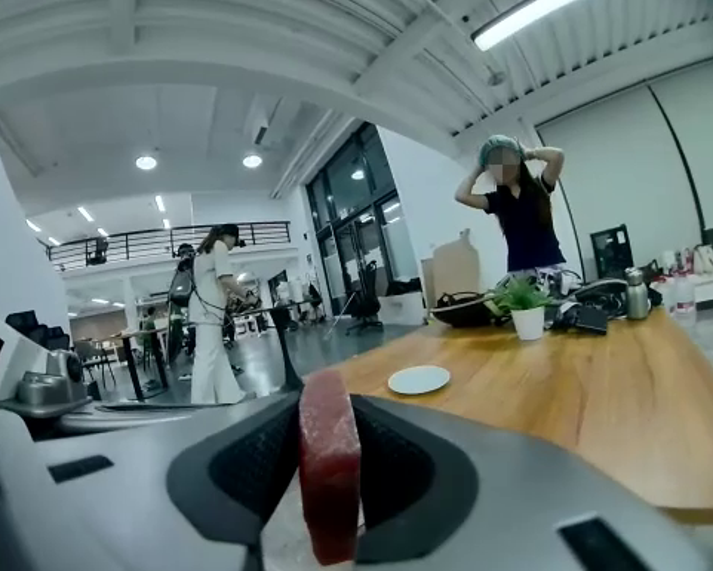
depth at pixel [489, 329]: 0.8 meters
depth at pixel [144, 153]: 3.3 meters
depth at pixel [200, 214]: 5.0 meters
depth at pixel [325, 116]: 4.1 meters
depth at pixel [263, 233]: 5.9 meters
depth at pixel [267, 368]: 2.7 meters
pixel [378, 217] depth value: 4.5 meters
